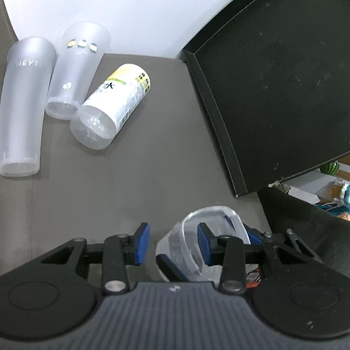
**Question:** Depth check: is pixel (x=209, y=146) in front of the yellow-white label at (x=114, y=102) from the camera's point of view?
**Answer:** No

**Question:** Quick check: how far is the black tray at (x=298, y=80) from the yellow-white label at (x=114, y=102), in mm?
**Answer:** 268 mm

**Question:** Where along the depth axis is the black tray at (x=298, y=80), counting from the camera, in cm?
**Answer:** 24.3 cm

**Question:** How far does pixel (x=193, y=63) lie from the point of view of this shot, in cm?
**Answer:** 38.4 cm

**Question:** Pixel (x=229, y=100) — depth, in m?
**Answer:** 0.346 m

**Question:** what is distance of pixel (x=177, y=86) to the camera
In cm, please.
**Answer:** 36.3 cm

